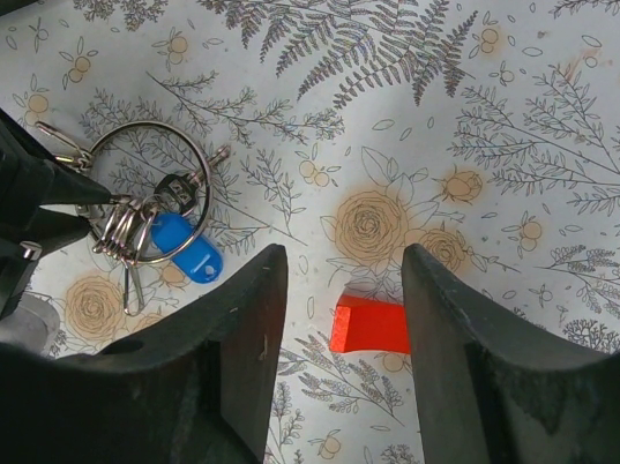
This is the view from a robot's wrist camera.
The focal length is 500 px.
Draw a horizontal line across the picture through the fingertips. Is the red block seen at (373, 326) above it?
No.

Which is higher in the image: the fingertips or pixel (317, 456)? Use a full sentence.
In the image, the fingertips appear higher than pixel (317, 456).

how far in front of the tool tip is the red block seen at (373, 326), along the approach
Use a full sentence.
Depth-wise, along the approach, the red block seen at (373, 326) lies in front of the fingers by 0.035 m.

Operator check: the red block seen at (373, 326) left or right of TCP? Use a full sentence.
To bring the tool in line with the red block seen at (373, 326), nudge it right.

